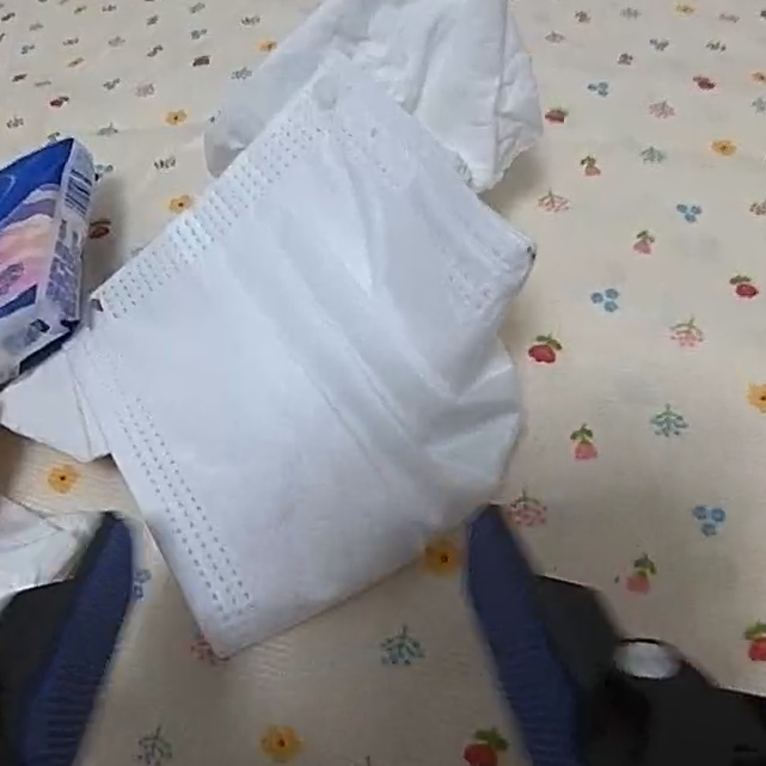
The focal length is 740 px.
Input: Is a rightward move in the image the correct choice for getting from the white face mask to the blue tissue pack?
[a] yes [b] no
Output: [b] no
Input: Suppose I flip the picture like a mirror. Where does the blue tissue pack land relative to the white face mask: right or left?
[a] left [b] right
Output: [b] right
